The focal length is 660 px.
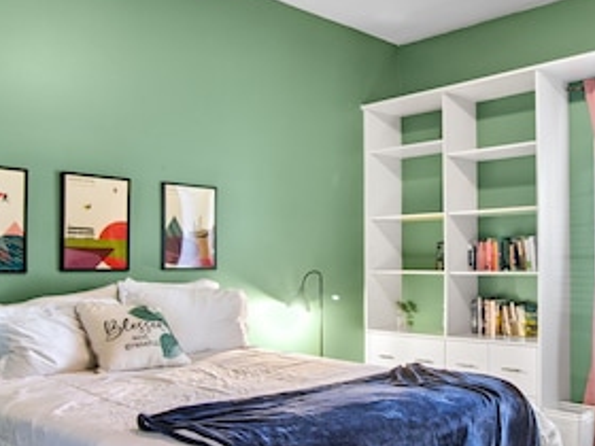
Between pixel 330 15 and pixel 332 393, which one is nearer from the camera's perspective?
pixel 332 393

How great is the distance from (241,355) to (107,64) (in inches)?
66.9

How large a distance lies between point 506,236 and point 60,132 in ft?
9.08

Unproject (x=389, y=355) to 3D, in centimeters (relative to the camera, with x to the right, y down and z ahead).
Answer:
(67, 96, 462)

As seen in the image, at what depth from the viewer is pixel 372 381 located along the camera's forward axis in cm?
255

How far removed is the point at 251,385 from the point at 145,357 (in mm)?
622

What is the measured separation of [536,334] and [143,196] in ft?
8.22

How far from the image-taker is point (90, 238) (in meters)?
3.63

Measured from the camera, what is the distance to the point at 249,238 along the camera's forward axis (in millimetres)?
4318

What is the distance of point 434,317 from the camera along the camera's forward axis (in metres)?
4.79

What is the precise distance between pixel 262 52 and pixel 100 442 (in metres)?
3.17

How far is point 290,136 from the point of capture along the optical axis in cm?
460

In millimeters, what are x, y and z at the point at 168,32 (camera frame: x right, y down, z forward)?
(-697, -1061, 4053)

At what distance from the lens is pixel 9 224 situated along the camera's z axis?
338 centimetres

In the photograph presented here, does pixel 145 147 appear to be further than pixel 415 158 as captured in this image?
No

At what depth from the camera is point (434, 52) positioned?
5.09 metres

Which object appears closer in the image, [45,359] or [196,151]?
[45,359]

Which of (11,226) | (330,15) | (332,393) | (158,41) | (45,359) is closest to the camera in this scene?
(332,393)

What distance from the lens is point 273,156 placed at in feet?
14.7

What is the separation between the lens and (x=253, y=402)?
219 cm

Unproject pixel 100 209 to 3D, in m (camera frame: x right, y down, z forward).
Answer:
(-1.00, -0.05, 3.68)

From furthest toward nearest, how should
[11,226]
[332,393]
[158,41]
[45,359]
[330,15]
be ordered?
[330,15], [158,41], [11,226], [45,359], [332,393]

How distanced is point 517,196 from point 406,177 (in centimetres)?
105
